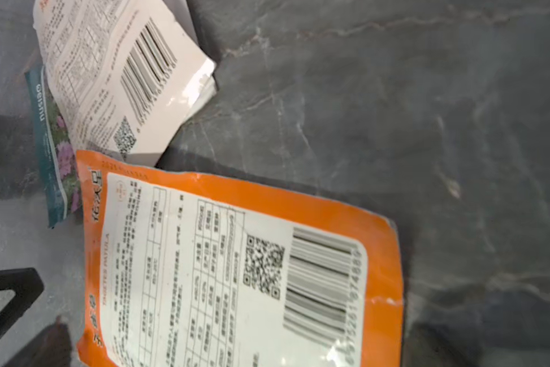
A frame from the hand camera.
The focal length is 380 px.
Is the orange-backed packet within a radius of 7 centimeters around the gripper fingertips? (yes/no) Answer: yes
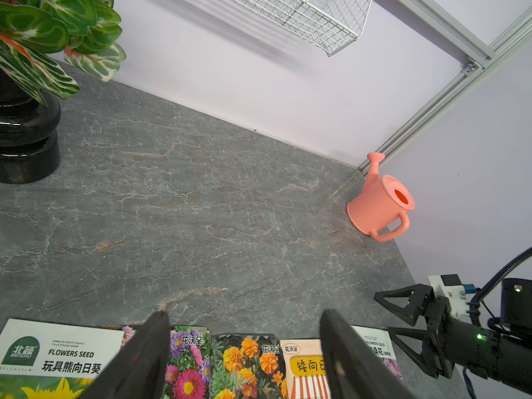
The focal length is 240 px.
Is the black pot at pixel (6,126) within a radius of 70 centimeters around the gripper fingertips? (yes/no) Answer: yes
